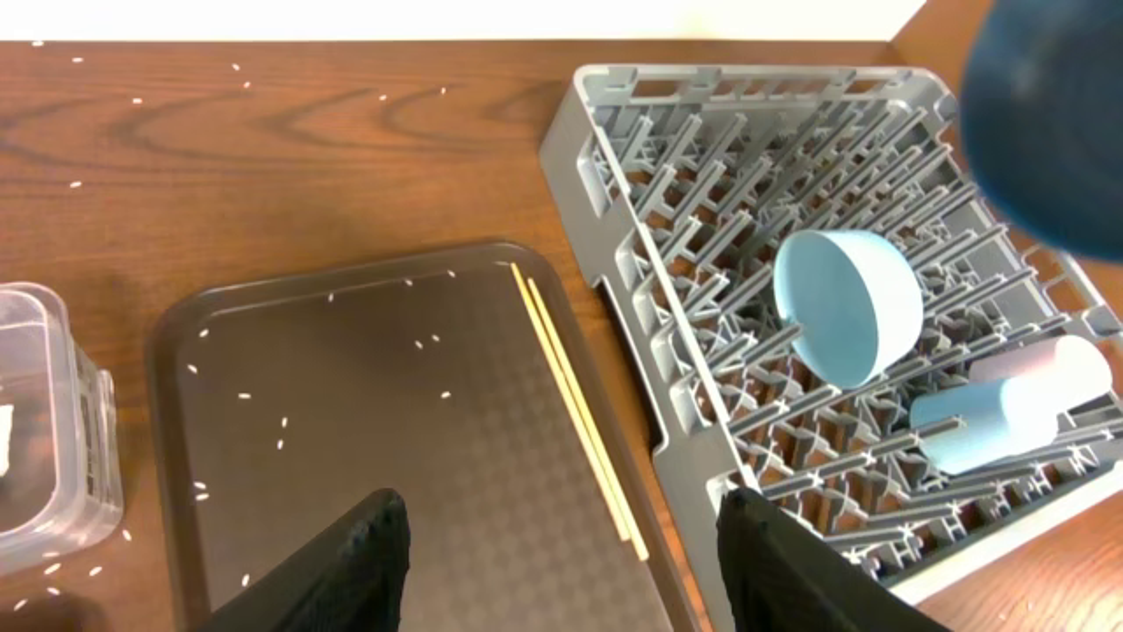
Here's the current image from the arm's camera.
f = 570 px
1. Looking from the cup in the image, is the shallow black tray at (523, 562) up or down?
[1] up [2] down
[2]
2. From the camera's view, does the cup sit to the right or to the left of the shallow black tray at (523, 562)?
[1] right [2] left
[1]
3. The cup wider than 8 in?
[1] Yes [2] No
[2]
